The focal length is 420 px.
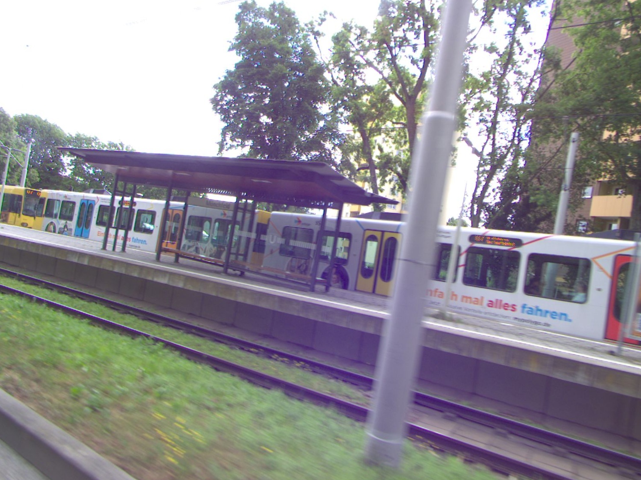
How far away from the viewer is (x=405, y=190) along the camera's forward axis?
2433 centimetres

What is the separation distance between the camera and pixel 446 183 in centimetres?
353

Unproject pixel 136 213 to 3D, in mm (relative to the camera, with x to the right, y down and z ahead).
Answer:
(-9282, -1288, 21820)

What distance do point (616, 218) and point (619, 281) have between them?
27.0 m

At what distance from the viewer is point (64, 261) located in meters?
15.0

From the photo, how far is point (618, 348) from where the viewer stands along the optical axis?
29.3 ft

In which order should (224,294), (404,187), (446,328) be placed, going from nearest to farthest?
1. (446,328)
2. (224,294)
3. (404,187)

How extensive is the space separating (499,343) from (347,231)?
8.40 meters

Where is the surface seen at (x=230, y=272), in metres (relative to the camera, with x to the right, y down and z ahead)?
(-3.16, 1.09, 15.04)

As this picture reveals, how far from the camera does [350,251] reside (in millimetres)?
14629

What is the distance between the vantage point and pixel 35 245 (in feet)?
48.3

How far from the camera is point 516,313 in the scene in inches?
446

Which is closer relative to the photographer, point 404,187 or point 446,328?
point 446,328

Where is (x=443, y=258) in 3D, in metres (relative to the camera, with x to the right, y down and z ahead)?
(1.05, 0.15, 3.57)

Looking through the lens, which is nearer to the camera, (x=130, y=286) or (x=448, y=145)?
(x=448, y=145)

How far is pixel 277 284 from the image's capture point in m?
12.9

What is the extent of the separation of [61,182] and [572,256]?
90418 millimetres

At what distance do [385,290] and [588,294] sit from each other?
18.7 ft

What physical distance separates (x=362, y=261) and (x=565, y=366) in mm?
8406

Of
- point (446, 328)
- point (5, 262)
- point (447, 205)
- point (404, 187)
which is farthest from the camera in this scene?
point (404, 187)

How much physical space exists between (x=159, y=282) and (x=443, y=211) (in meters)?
9.60

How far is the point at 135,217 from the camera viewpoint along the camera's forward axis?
2177 cm

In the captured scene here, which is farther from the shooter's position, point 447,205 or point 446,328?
point 446,328
